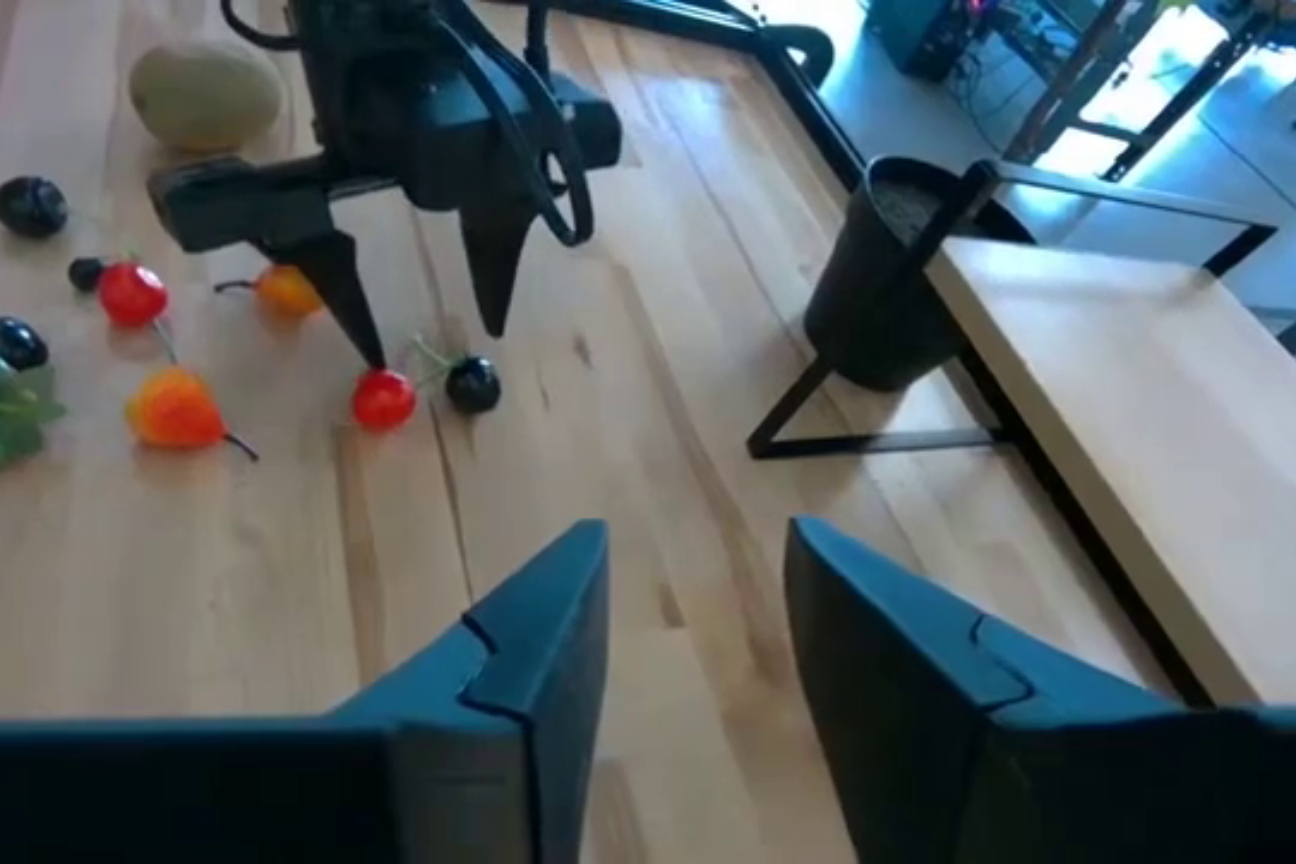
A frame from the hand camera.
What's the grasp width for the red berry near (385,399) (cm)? 2.5 cm
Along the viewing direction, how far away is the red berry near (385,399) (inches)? 12.7 in
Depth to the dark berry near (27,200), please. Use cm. 31.6 cm
